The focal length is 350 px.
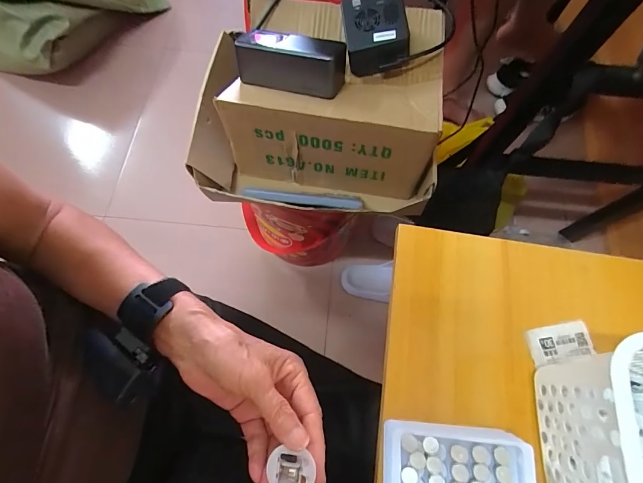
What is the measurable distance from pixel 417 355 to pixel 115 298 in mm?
260

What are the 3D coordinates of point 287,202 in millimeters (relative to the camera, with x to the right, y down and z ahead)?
(-45, -51, 455)

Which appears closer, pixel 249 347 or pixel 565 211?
pixel 249 347

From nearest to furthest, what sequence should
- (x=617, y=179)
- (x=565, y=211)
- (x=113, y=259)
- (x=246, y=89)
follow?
(x=113, y=259) < (x=246, y=89) < (x=617, y=179) < (x=565, y=211)

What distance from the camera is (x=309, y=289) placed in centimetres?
85.8

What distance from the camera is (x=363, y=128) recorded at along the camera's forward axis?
0.39 m

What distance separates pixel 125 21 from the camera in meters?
1.02

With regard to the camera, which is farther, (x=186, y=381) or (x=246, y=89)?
(x=246, y=89)

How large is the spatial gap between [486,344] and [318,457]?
17.0cm

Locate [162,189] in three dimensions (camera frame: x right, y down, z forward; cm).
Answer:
(-55.9, -18.0, 121.9)

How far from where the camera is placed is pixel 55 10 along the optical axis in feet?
2.79

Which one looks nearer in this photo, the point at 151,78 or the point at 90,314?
the point at 90,314

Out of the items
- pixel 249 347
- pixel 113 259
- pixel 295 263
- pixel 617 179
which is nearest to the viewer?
pixel 249 347

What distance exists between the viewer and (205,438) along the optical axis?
0.35 m

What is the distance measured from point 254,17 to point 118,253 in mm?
384

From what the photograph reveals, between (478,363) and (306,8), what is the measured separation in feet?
1.58

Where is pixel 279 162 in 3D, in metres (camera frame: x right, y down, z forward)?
(-0.059, -0.111, 0.491)

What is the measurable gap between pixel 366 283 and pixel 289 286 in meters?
0.20

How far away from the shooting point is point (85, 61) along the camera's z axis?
1.01m

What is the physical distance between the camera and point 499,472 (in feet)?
0.79

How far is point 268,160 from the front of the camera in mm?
491

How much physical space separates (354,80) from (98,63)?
960 millimetres

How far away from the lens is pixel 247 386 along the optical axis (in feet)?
0.78
